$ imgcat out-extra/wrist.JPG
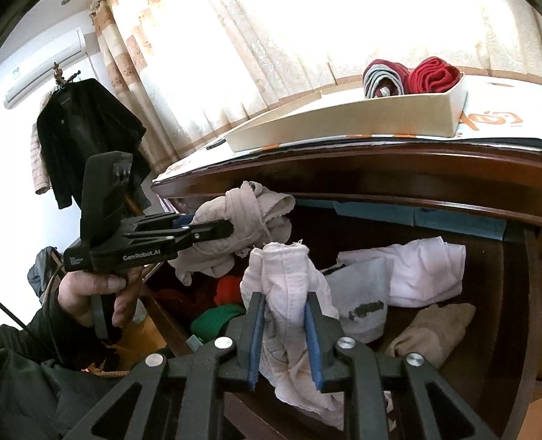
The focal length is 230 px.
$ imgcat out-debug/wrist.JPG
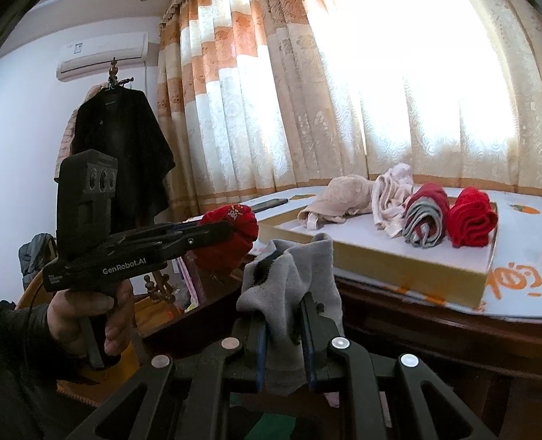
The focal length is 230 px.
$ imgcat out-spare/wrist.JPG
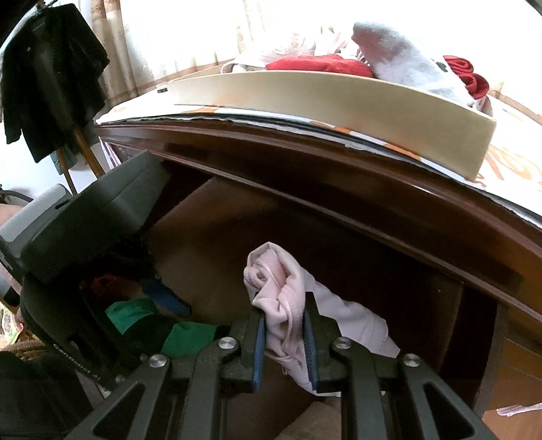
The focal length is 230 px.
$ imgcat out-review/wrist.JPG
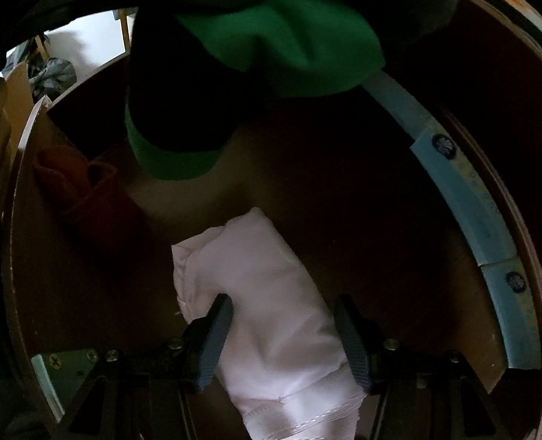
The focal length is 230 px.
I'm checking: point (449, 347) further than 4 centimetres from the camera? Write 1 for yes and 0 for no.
1
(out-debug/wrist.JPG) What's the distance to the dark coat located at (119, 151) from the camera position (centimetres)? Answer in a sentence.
The distance from the camera to the dark coat located at (119, 151) comes out to 101.0 centimetres.
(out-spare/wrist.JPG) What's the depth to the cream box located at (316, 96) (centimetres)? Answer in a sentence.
From the lens, the cream box located at (316, 96) is about 10.2 centimetres away.
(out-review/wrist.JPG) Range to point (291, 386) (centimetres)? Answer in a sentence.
Seen from the camera, point (291, 386) lies at a depth of 7.7 centimetres.
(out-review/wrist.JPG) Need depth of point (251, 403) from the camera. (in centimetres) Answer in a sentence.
The estimated depth of point (251, 403) from the camera is 7.7 centimetres.
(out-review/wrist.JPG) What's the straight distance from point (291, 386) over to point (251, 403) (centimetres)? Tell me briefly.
The Euclidean distance from point (291, 386) to point (251, 403) measures 2.1 centimetres.
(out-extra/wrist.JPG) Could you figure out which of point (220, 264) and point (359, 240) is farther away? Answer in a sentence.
In terms of distance to the camera, between point (220, 264) and point (359, 240) the larger belongs to point (359, 240).
